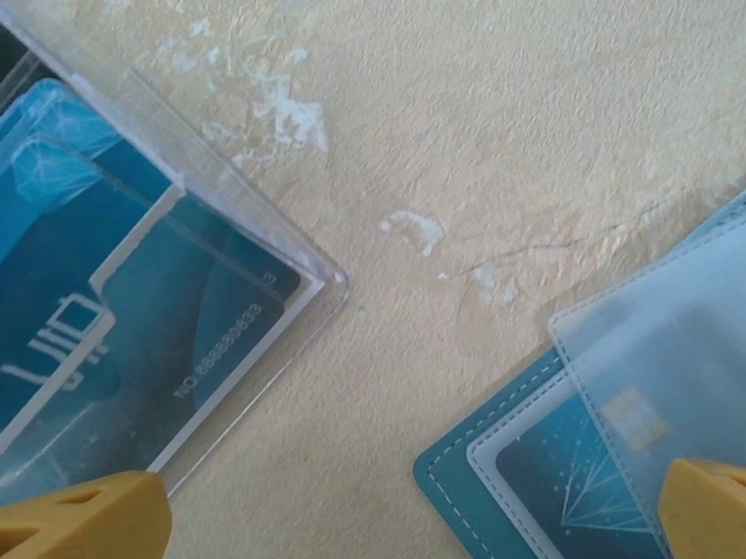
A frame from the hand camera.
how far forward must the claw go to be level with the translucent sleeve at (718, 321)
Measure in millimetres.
~14 millimeters.

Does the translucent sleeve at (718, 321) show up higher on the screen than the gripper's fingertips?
Yes.

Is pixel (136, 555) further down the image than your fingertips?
Yes.

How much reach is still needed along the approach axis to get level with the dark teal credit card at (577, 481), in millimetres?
~6 millimeters.

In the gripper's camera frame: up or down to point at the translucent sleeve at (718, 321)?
Up.

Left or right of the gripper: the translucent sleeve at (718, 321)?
Right.

